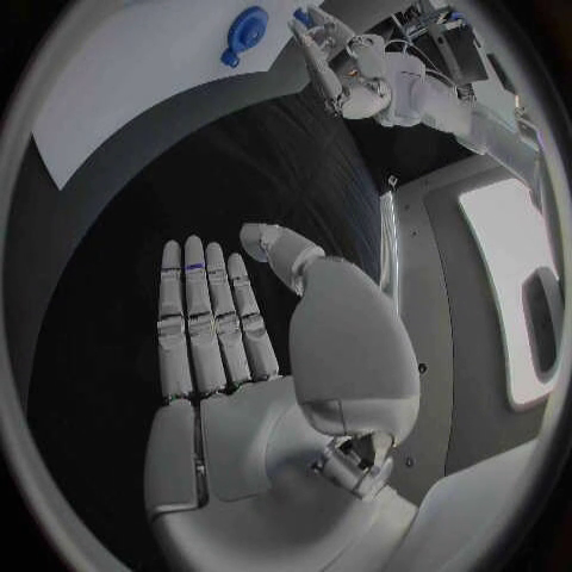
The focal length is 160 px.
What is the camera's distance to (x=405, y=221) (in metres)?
1.893

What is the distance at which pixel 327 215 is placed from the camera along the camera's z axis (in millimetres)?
1134

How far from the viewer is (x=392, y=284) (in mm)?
1696

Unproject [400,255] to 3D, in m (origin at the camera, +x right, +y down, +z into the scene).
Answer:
(1.575, -0.315, 1.756)

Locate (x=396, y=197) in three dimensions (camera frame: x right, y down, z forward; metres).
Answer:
(2.036, -1.251, 2.253)

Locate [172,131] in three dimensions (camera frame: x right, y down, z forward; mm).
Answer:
(-181, -205, 183)

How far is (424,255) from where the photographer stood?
1.440 meters

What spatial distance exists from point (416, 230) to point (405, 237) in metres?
0.175

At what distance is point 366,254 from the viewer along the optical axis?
163.3cm

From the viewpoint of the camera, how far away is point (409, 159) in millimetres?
1792

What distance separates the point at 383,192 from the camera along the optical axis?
2553 mm

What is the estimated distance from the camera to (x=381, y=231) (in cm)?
224.9

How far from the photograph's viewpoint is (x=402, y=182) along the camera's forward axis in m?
2.161
